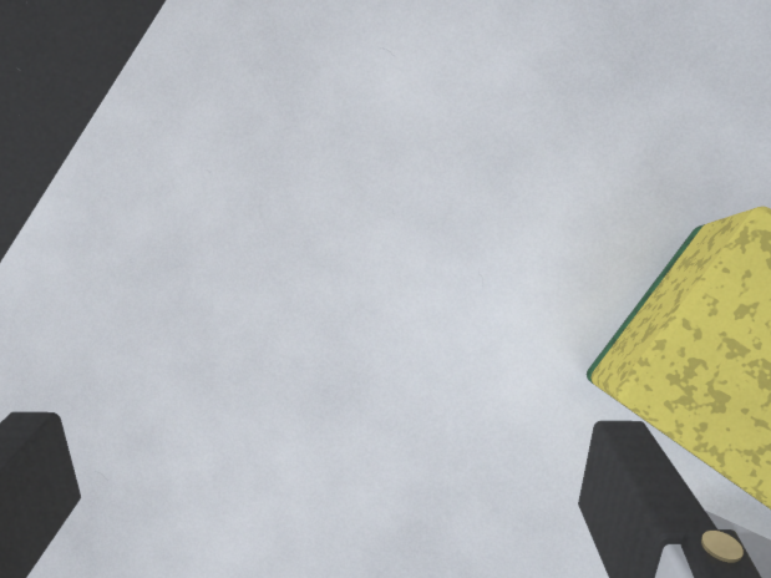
Lining my fingers up with the spot at [137, 511] takes a sideways move of 78 mm to the left.
Per the wrist feed, pointing the jaws at the spot at [336, 493] needs a move down.
The fingertips would draw level with the spot at [137, 511] after a forward move of 70 mm.
The spot at [353, 535] is located 99 mm from the end effector's fingertips.
Relative to the camera, the spot at [336, 493] sits at a depth of 189 mm.
